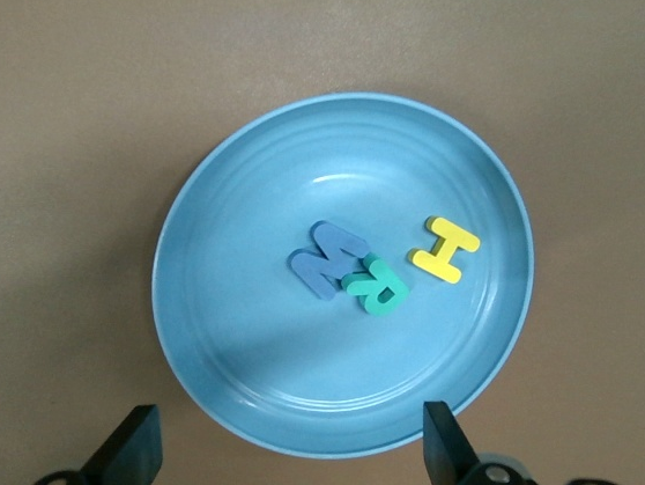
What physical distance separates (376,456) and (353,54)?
0.242 m

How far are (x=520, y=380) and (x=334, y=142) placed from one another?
0.643 ft

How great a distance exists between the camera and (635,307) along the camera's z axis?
0.287 meters

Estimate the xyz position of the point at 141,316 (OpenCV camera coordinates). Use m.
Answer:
(-0.098, 0.040, 0.241)

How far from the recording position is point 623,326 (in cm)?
28.9

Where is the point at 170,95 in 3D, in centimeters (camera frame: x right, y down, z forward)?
(-7.3, -7.1, 21.6)

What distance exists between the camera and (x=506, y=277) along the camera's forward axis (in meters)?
0.250

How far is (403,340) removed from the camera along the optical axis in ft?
0.861

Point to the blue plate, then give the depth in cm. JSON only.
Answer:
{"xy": [170, 302], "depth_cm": 22.0}

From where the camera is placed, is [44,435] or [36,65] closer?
[36,65]

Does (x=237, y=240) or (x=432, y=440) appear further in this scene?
(x=237, y=240)

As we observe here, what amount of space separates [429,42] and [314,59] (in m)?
0.060

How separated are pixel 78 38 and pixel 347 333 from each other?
20.0 centimetres

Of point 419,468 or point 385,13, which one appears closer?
point 385,13

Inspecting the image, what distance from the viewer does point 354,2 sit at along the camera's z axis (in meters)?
0.218

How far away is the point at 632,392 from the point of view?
305 millimetres

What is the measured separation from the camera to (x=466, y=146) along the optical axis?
0.728ft

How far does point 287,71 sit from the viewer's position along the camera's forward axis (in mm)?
221
